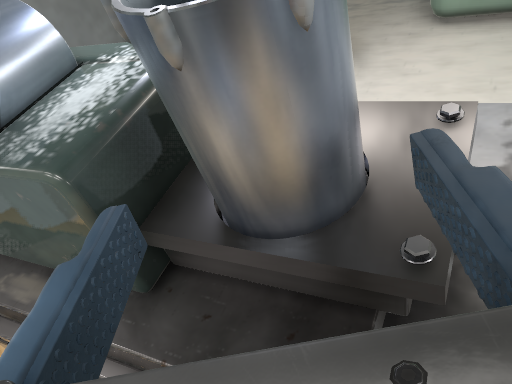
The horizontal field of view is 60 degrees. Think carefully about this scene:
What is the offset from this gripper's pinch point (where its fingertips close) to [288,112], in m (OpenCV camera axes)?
(0.008, -0.029, 0.004)

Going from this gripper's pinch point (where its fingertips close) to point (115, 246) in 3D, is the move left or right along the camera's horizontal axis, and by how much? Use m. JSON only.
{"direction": "left", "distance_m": 0.049}

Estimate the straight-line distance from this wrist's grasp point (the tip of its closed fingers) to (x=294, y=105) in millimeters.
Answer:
33

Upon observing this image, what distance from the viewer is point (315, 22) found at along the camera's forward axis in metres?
0.14

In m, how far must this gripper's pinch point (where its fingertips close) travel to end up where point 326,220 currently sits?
0.06

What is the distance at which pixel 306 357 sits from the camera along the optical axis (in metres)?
0.07

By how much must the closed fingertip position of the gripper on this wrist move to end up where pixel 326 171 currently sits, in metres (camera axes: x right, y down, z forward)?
(0.025, -0.009, 0.029)

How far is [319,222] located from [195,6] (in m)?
0.11

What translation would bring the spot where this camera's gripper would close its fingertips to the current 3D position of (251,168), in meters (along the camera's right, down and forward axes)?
(-0.006, -0.010, 0.021)

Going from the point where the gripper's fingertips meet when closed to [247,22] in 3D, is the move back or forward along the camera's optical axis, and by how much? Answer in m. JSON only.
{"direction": "back", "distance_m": 0.020}

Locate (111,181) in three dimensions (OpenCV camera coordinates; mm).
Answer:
(-71, -5, 217)

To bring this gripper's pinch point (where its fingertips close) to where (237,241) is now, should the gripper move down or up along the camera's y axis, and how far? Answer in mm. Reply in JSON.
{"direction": "down", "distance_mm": 23}

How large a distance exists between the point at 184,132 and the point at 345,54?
0.229 feet

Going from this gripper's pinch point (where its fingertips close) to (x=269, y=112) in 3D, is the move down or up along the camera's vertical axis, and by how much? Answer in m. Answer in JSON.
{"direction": "up", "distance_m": 0.029}

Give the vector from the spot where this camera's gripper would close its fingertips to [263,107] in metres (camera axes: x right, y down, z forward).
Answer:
(-0.002, -0.030, 0.000)

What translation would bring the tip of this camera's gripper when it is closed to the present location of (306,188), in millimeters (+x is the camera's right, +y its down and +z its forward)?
(17, -2, 30)

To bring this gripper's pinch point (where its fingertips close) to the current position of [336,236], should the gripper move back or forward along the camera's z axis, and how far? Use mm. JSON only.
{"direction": "forward", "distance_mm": 39}

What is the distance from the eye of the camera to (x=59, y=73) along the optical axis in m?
0.28

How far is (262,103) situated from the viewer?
0.15 metres

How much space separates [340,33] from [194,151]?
74 millimetres
